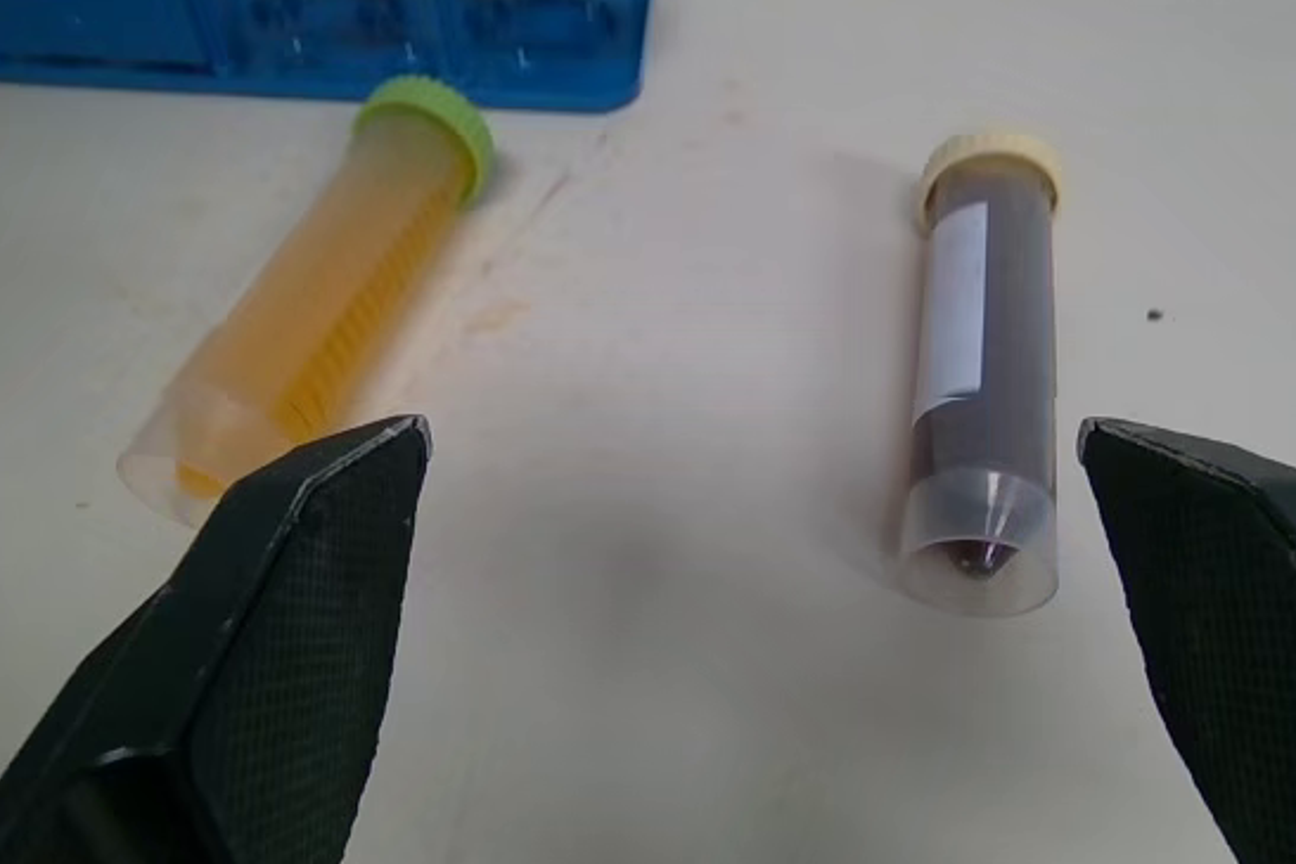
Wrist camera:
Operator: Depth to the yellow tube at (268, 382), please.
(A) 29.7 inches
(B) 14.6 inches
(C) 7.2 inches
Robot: C
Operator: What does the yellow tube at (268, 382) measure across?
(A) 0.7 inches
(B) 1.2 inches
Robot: B
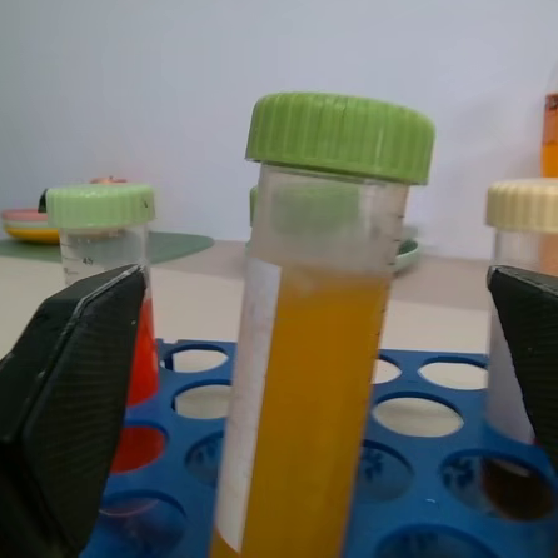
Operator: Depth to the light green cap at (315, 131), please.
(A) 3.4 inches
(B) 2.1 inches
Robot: A
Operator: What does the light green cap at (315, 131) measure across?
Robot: 0.5 inches
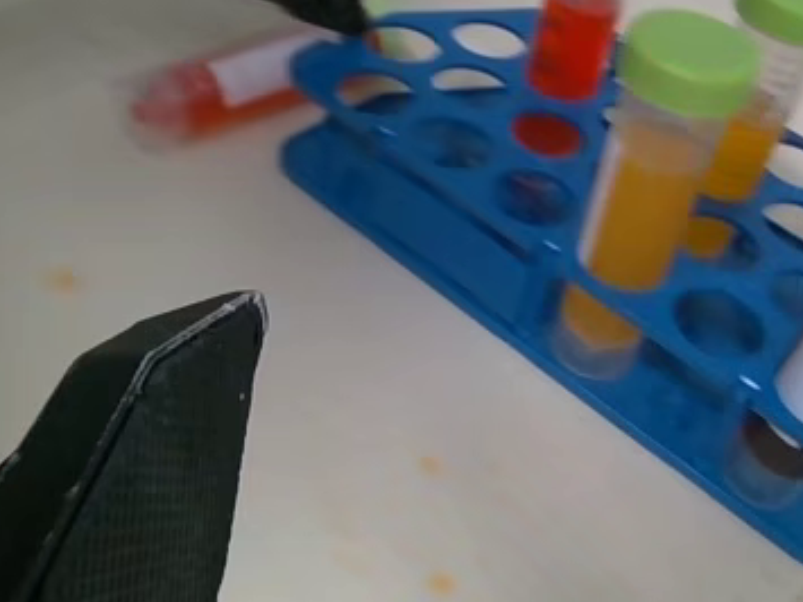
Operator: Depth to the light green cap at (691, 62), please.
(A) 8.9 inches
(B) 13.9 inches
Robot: A
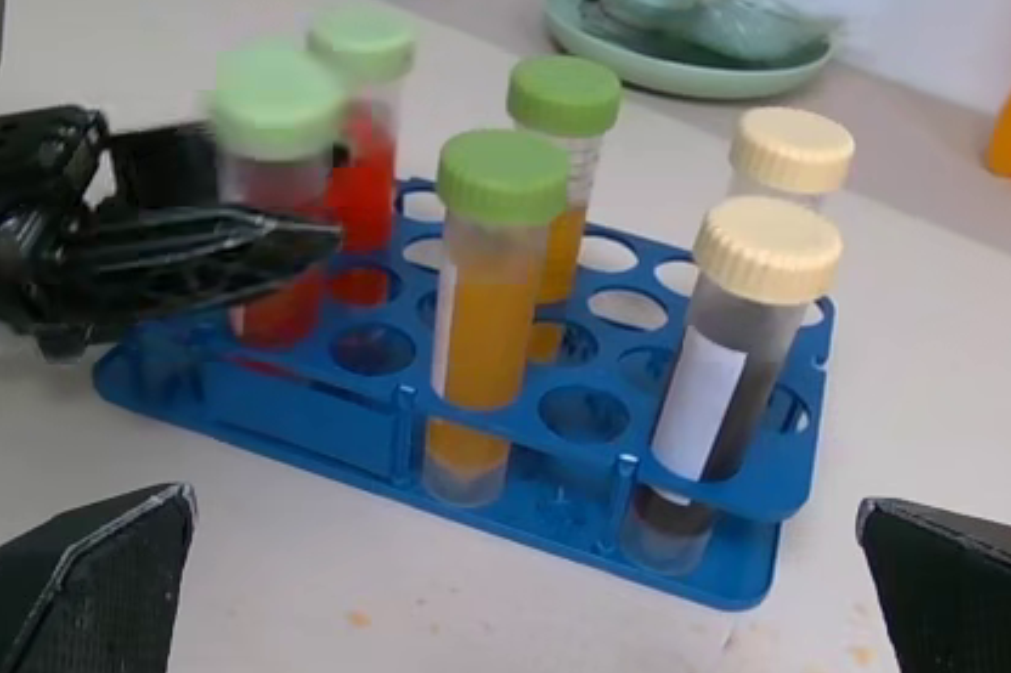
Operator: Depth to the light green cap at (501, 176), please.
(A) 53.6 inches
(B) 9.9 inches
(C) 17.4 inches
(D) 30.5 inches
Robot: B
